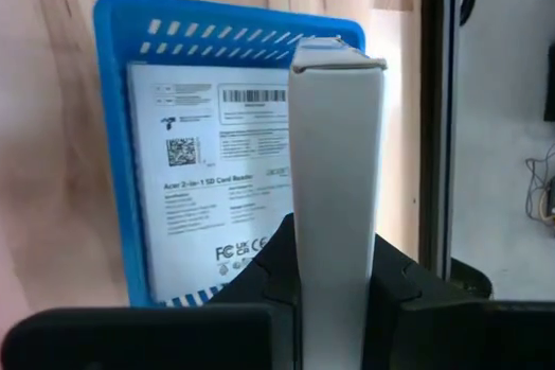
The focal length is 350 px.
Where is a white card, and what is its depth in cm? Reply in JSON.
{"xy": [209, 113], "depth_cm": 17.0}
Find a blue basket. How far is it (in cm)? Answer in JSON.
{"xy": [155, 30], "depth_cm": 12.9}
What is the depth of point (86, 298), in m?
0.173
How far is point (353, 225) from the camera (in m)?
0.065
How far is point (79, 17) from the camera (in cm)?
15.3
